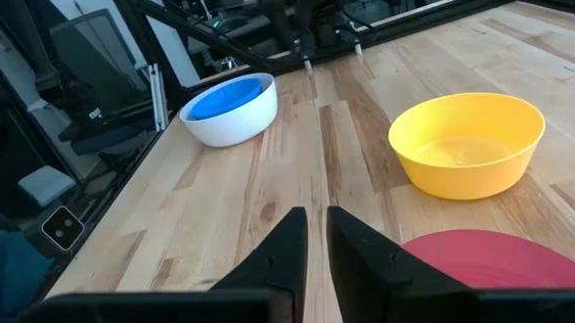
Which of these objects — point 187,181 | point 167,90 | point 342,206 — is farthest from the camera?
point 167,90

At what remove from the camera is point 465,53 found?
51.4 centimetres

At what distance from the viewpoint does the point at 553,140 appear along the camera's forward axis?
0.988 ft

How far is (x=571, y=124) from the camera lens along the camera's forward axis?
31.0 centimetres

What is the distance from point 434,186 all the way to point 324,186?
116 mm

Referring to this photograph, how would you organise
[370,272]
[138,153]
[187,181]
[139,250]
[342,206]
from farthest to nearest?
[138,153]
[187,181]
[139,250]
[342,206]
[370,272]

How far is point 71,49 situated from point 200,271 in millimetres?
2376

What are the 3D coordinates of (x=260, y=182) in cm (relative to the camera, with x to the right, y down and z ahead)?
(-3.3, 2.5, 40.6)

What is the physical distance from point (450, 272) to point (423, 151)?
16.8 cm

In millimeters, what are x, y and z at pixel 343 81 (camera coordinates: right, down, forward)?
(98, -140, 582)

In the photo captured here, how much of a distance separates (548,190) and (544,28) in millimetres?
373

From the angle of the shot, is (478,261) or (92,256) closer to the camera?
(478,261)

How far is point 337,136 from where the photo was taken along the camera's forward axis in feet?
1.423

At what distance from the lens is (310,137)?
457 millimetres

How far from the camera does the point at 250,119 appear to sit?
0.491 metres

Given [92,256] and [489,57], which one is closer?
[92,256]

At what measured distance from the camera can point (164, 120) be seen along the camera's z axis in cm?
70.4

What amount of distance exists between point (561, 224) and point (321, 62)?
55.0 centimetres

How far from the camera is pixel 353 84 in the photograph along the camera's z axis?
556 mm

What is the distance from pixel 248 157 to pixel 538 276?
13.86 inches

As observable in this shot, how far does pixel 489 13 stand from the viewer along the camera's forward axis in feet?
2.032

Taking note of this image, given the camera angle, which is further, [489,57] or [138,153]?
[138,153]

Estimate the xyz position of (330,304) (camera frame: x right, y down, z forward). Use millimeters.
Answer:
(32, 105, 243)
